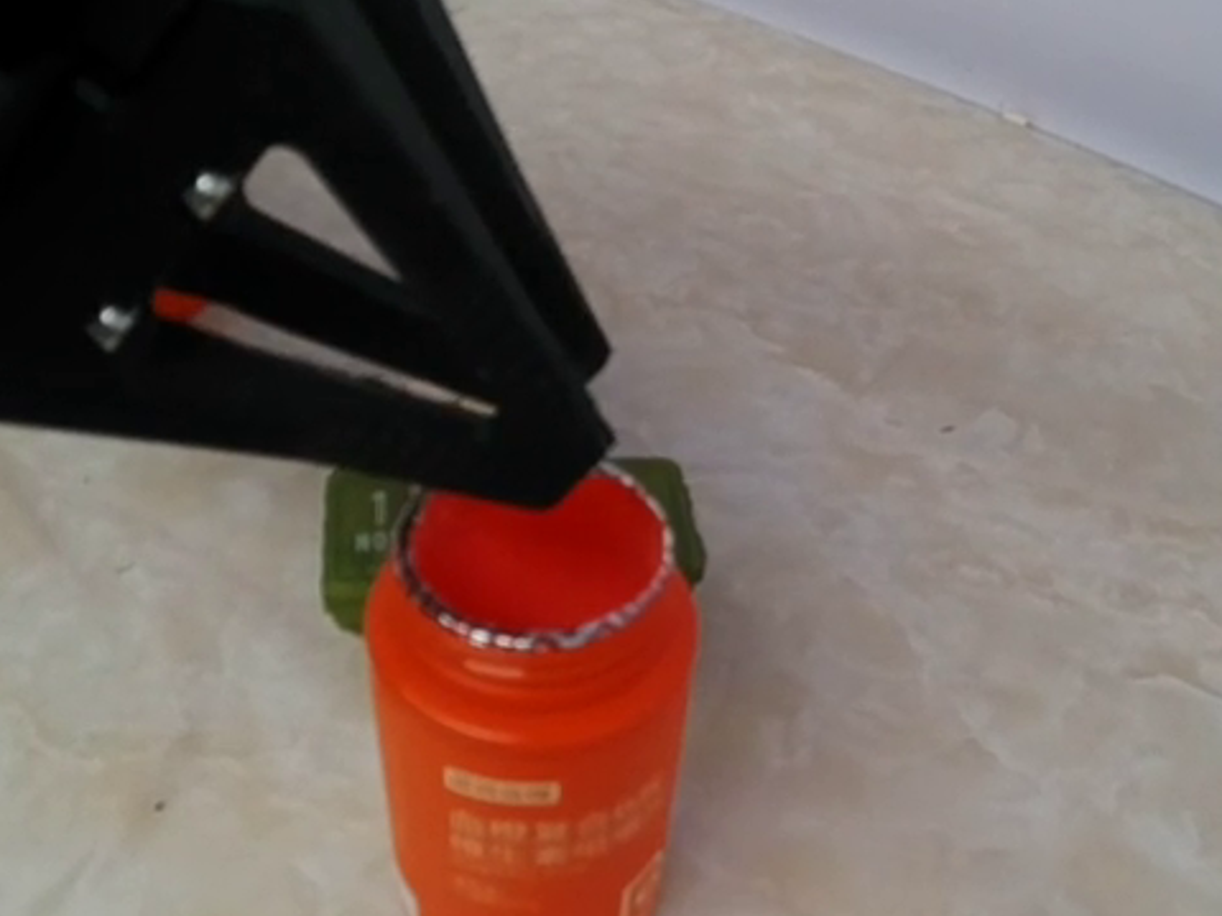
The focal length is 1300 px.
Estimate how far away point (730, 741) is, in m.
0.30
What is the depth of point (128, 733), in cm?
27.3
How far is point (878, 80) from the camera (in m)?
0.56
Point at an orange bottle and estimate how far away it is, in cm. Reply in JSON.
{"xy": [531, 639], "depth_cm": 18.0}
